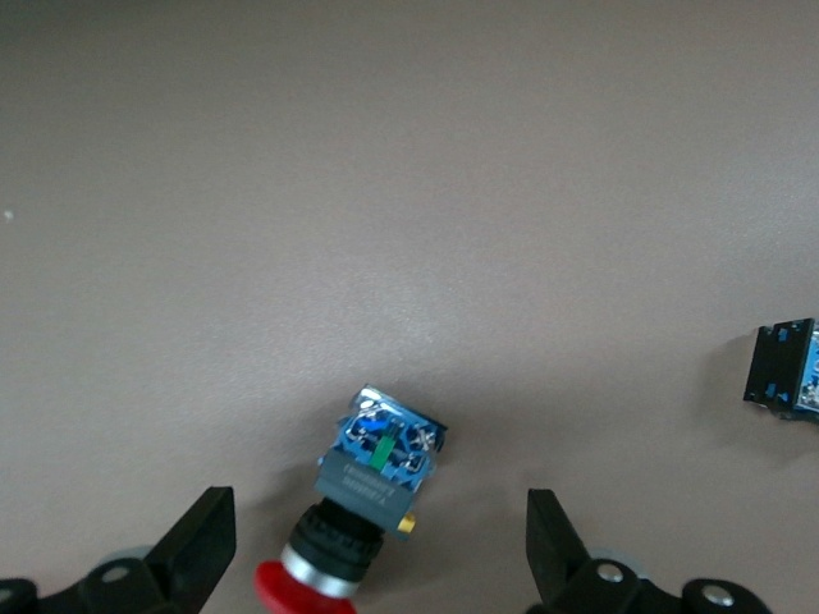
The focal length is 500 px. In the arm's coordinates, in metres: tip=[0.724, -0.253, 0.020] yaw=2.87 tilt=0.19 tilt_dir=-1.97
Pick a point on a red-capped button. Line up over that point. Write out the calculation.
Red-capped button: pixel (379, 476)
Going straight down, the gripper lands at: (382, 498)
Error right in the image ~ -0.001 m
Error up in the image ~ 0.007 m
Image right, in the arm's axes = (cos(yaw), sin(yaw)) = (cos(2.87), sin(2.87)) = (-0.963, 0.268)
Image up, in the arm's axes = (-sin(yaw), cos(yaw)) = (-0.268, -0.963)
Move = error right * image right + error up * image up = -0.001 * (-0.963, 0.268) + 0.007 * (-0.268, -0.963) = (-0.001, -0.007) m
Target = tip + move = (0.724, -0.253) + (-0.001, -0.007) = (0.723, -0.260) m
Distance to move = sqrt((-0.001)**2 + (-0.007)**2) = 0.007 m
Lined up already (within 0.02 m)? 0.007 < 0.02, so yes
